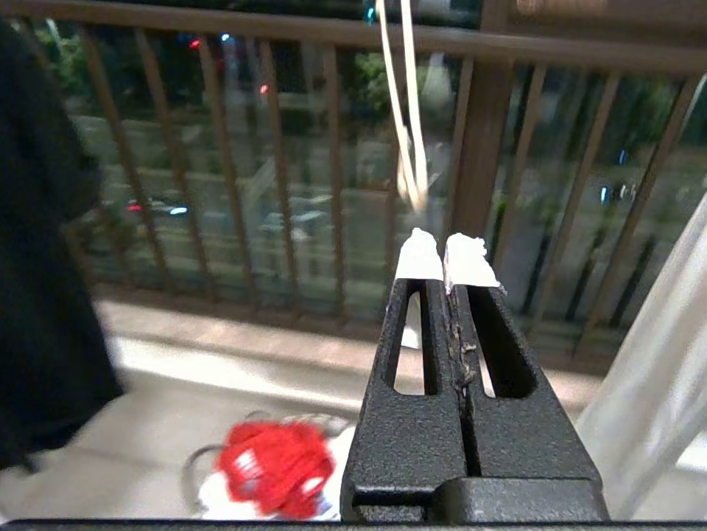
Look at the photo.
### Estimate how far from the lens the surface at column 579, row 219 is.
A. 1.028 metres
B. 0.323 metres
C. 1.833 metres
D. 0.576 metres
A

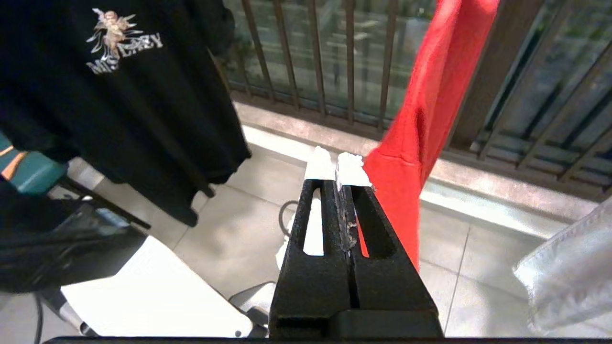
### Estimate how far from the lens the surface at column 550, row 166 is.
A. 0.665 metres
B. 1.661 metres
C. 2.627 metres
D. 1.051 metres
D

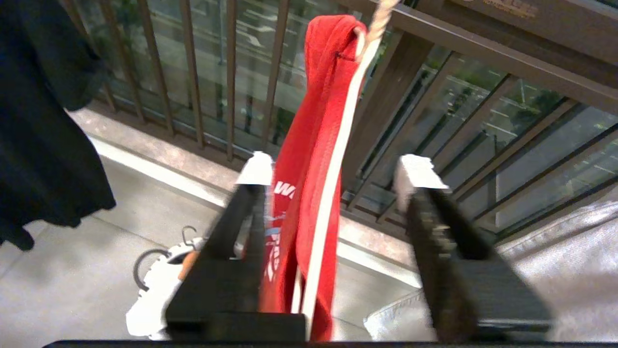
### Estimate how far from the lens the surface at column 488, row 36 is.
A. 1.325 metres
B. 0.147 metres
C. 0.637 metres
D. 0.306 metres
C

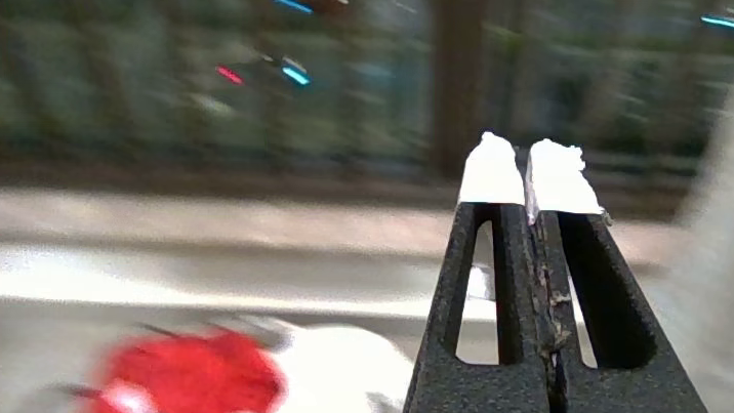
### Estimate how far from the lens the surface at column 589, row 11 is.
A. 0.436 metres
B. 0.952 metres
B

